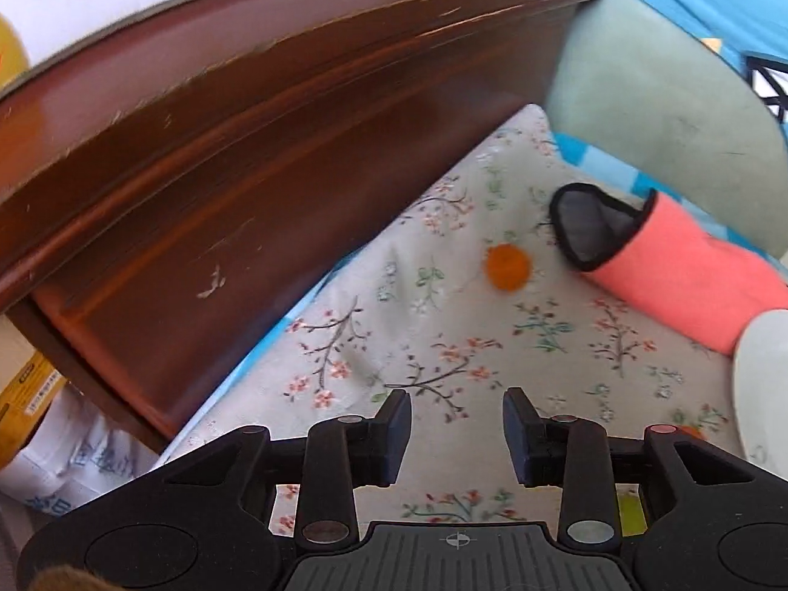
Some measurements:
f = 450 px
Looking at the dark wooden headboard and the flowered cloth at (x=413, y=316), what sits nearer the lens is the dark wooden headboard.
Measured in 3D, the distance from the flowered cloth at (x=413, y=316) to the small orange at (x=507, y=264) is 0.082 meters.
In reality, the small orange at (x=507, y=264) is 0.034 meters wide.
